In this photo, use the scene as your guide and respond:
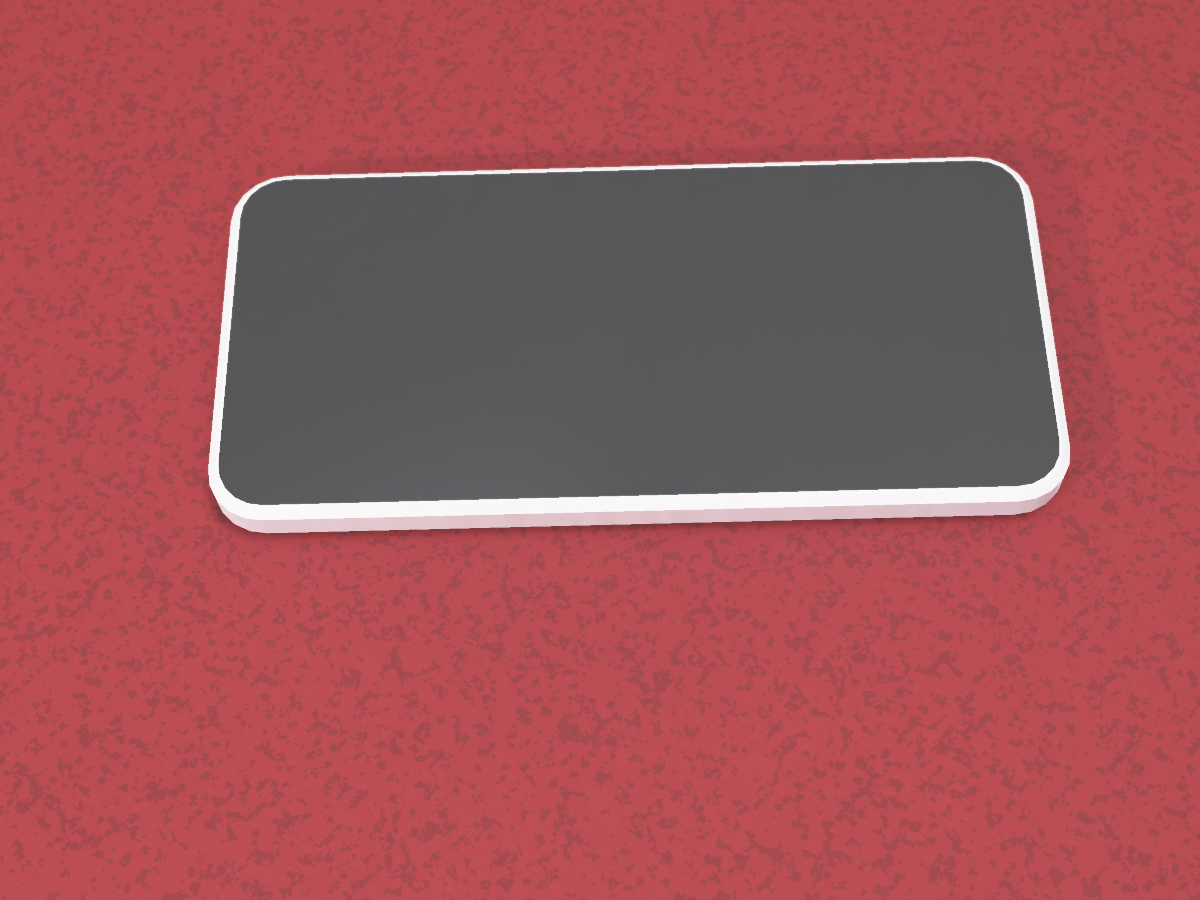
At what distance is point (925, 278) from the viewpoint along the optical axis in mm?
319

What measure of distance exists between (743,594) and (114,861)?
10.7 cm

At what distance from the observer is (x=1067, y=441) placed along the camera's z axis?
305 mm

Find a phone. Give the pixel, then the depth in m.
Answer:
(636, 347), 0.314 m

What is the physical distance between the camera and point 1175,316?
0.32 meters

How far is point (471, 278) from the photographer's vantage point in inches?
12.63

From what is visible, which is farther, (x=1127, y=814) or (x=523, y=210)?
(x=523, y=210)

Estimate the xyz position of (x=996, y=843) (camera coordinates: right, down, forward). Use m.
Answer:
(0.060, 0.060, 0.281)

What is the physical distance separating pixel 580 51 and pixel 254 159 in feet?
0.21

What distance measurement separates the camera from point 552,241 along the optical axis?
0.32 meters

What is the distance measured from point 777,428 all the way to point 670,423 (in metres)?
0.02

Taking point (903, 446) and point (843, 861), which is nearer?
point (843, 861)

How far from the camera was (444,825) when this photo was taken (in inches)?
11.20

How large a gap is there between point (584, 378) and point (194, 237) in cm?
8.0

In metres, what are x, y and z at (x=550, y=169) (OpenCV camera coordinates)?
(-0.009, -0.050, 0.332)

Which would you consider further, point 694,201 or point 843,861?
point 694,201

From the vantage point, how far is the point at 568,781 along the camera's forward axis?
287mm

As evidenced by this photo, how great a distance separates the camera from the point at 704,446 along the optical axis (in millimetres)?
305
